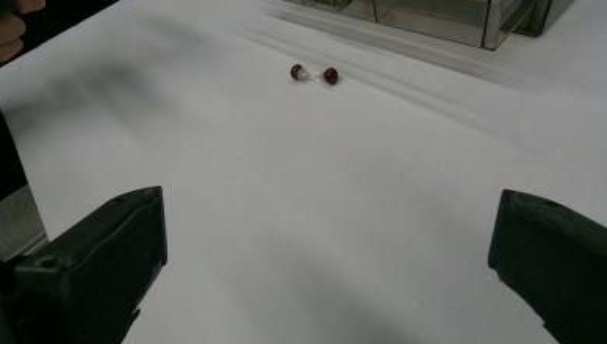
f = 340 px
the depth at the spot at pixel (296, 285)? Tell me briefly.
Roughly 17.0 cm.
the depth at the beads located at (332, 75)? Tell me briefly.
Roughly 24.7 cm.
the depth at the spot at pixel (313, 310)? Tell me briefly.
Roughly 16.1 cm.
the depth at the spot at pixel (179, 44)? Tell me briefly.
Roughly 36.1 cm.
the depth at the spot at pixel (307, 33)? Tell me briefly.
Roughly 30.7 cm.
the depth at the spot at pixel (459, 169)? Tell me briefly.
Roughly 18.6 cm.
